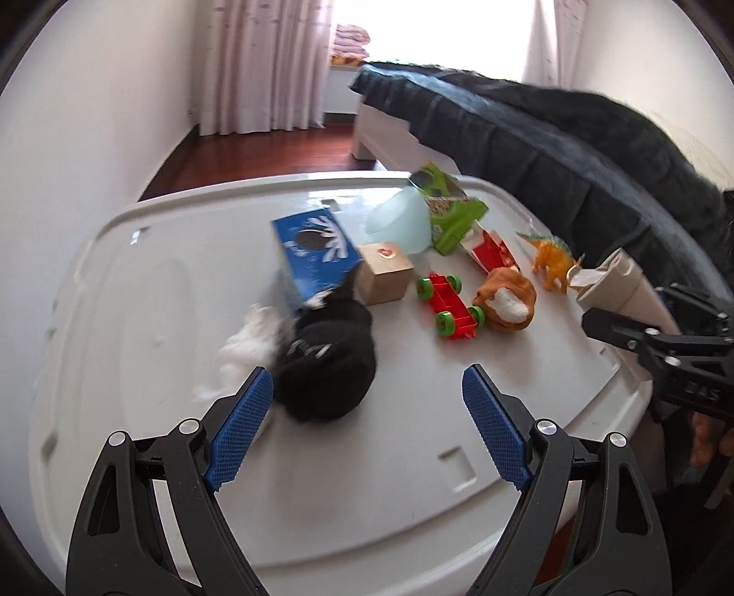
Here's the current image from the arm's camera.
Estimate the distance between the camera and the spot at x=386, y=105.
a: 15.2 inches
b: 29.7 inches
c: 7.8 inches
b
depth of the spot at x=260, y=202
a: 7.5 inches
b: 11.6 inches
b
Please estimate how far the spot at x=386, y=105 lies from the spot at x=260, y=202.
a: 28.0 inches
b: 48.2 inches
a
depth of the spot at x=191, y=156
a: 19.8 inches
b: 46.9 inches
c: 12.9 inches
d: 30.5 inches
b
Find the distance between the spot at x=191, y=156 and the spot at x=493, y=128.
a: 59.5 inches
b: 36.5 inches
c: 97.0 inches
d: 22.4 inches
a
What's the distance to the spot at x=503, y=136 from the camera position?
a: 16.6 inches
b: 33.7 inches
a
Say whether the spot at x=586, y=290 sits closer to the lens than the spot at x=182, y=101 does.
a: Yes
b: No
a
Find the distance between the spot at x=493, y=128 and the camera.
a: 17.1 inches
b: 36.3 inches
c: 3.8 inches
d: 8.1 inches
a
